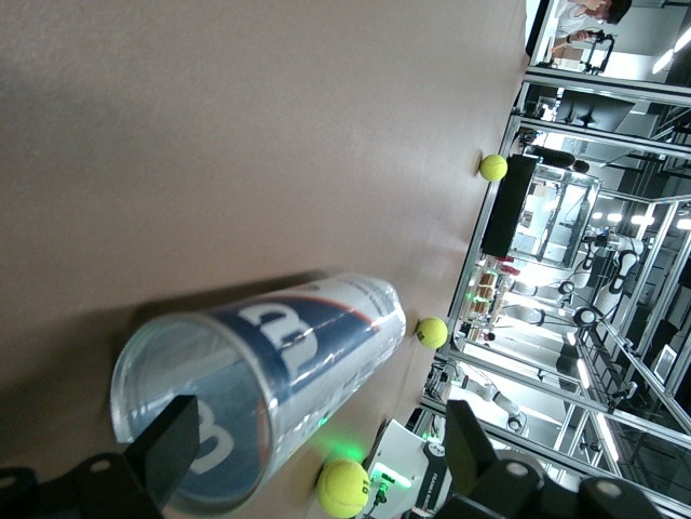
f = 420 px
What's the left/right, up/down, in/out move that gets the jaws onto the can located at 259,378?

left 2.3 cm, up 2.0 cm, back 0.7 cm

